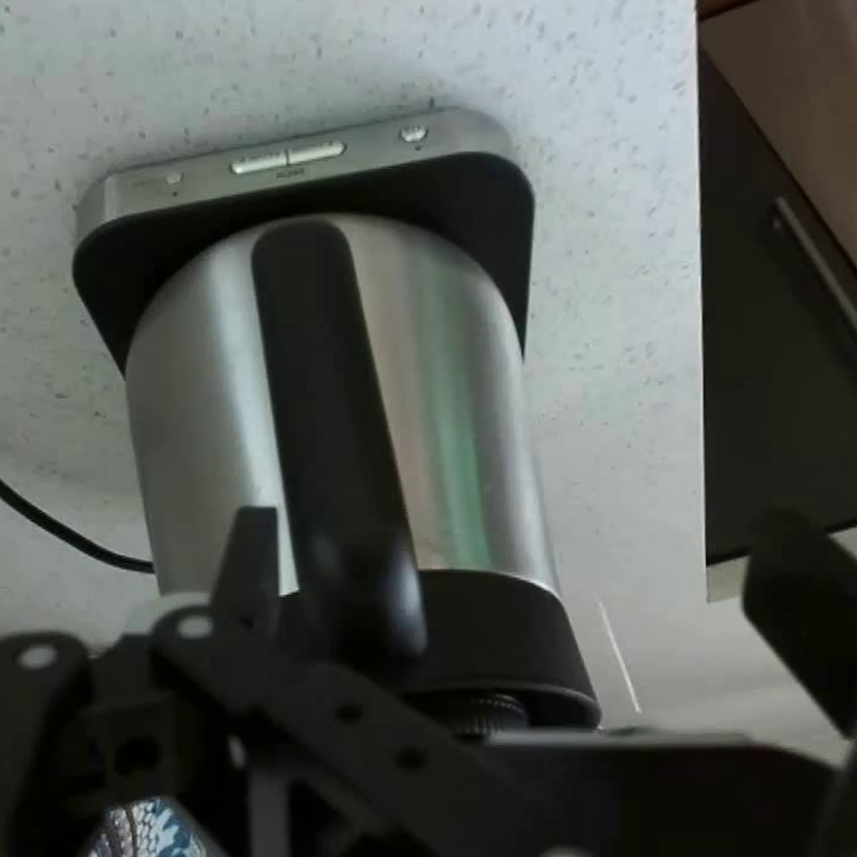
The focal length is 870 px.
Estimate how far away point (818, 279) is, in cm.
89.0
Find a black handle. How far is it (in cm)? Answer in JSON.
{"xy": [348, 519], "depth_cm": 20.7}
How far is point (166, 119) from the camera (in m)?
0.312
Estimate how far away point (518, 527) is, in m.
0.267
